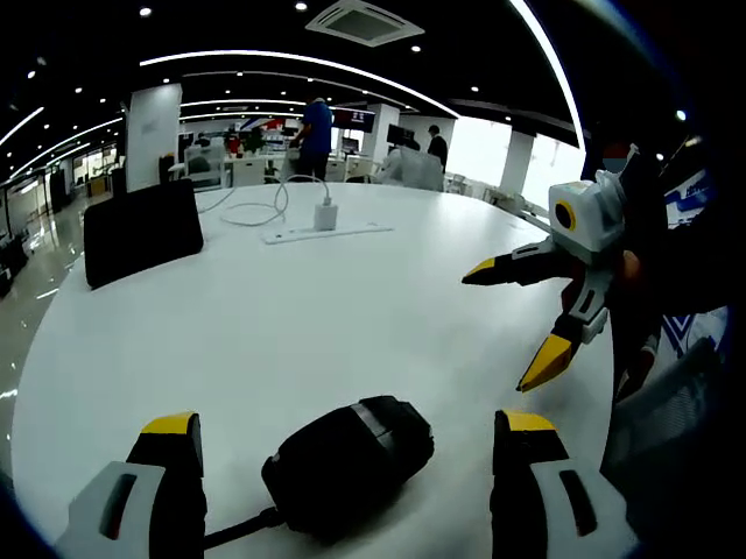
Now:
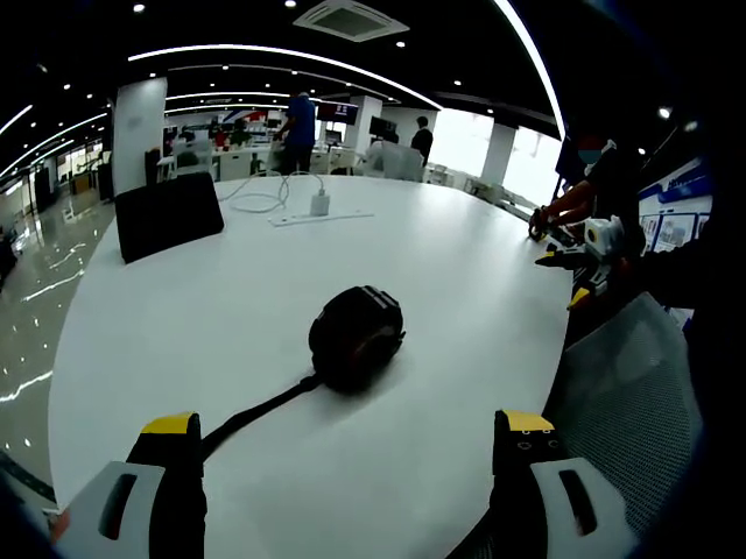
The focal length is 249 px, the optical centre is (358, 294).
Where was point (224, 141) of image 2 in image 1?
[238, 148]
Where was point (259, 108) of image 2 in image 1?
[276, 117]
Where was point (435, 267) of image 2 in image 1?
[465, 300]
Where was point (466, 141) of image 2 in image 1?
[486, 150]
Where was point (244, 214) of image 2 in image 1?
[235, 228]
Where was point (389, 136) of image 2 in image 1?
[410, 144]
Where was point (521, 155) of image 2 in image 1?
[540, 164]
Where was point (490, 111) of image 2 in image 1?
[507, 118]
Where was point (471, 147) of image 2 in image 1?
[490, 156]
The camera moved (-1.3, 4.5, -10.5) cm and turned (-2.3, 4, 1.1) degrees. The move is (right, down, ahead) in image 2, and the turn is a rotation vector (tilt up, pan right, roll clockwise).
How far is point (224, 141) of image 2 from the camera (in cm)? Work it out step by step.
Match in image 1: (238, 148)
Lens distortion: too large to triangulate
Estimated depth ~ 268.7 cm
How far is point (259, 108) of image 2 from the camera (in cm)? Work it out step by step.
Match in image 1: (276, 117)
Lens distortion: too large to triangulate
Estimated depth ~ 494.7 cm
